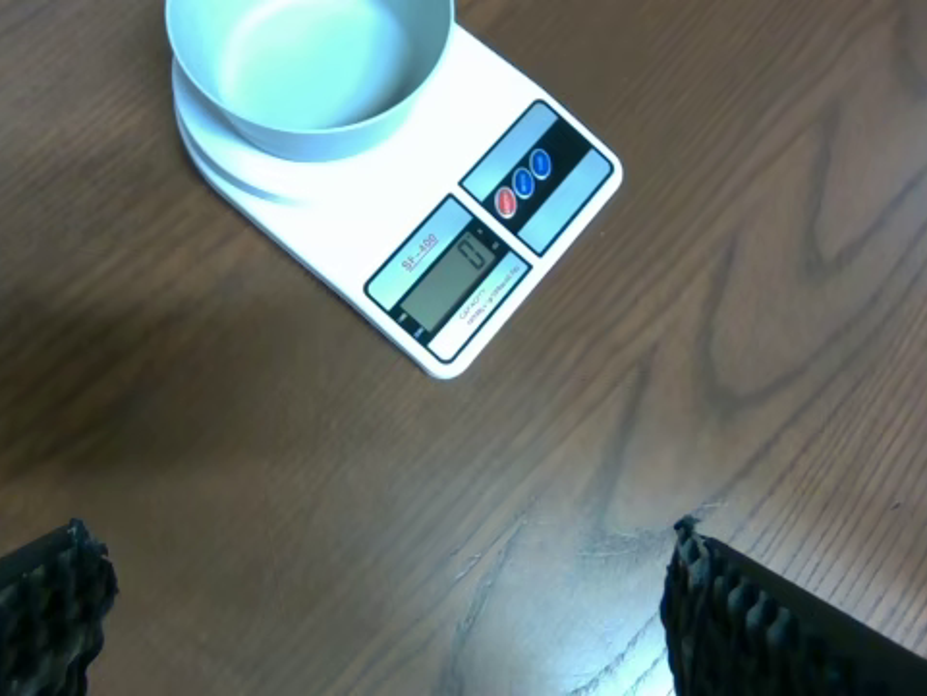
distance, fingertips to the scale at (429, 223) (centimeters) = 23.4
